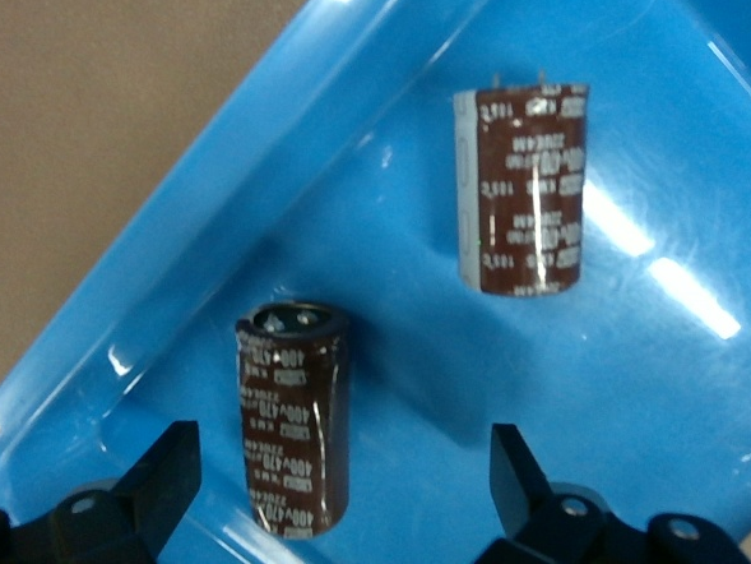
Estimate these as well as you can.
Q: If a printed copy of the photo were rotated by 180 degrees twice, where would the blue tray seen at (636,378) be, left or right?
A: right
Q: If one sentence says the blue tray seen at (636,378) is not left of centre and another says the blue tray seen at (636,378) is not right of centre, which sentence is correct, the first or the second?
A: the first
